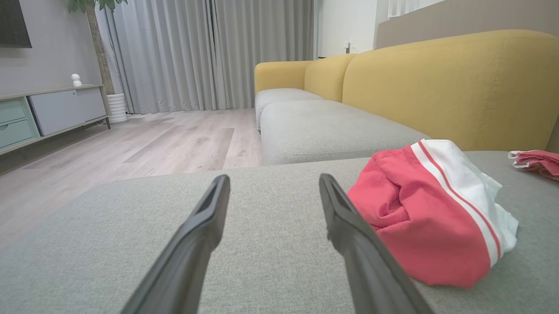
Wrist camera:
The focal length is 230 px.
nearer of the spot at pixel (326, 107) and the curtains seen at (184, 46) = spot at pixel (326, 107)
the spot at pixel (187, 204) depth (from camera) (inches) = 13
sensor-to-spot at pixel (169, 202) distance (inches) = 14
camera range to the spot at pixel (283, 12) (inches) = 130
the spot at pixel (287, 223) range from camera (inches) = 11
